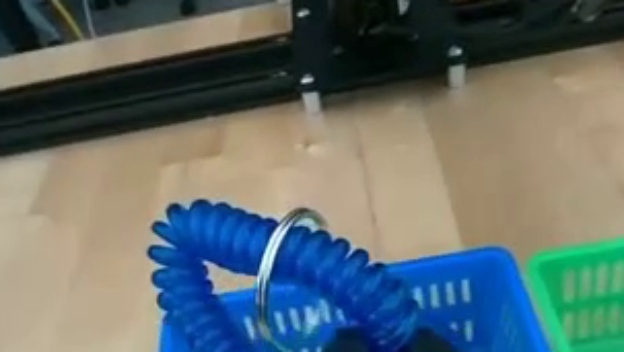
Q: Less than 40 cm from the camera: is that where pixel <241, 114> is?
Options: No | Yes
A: No
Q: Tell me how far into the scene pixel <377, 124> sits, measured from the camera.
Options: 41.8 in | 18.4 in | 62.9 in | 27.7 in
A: 18.4 in
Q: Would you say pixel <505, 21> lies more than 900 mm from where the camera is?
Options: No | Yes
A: No
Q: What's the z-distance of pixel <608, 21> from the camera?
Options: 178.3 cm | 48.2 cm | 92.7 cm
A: 48.2 cm
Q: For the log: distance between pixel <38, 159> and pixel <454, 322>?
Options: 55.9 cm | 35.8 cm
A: 35.8 cm
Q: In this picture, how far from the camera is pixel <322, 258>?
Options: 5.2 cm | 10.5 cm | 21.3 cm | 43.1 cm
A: 10.5 cm
